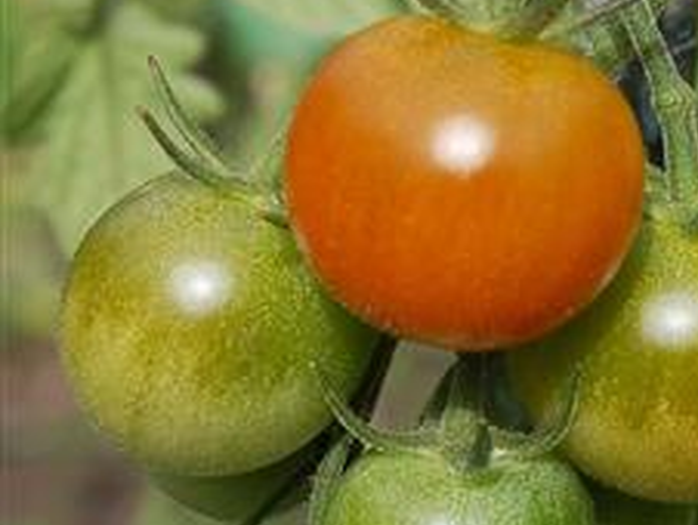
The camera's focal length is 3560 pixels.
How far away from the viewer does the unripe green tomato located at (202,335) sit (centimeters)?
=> roughly 52 cm
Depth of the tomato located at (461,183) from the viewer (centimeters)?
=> roughly 48 cm
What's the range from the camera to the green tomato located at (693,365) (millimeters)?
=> roughly 504 mm
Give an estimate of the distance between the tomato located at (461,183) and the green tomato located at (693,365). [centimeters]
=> roughly 5 cm
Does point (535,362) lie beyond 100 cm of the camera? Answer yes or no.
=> no
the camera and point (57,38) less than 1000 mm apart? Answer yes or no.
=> yes
